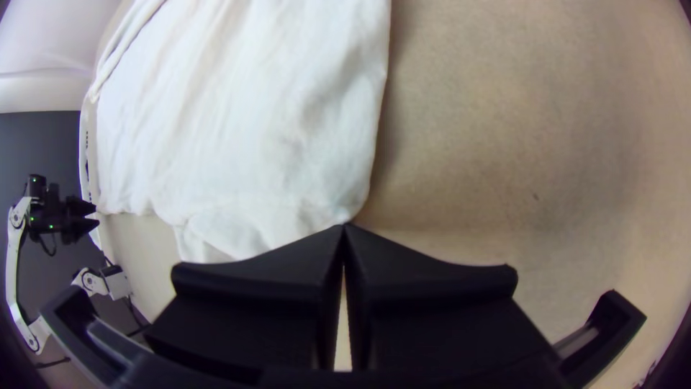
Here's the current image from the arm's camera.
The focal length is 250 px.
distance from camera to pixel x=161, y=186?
179 millimeters

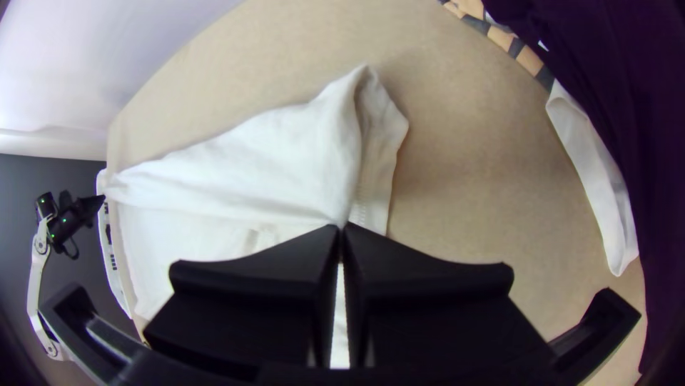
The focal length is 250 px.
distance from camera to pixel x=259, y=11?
208 millimeters

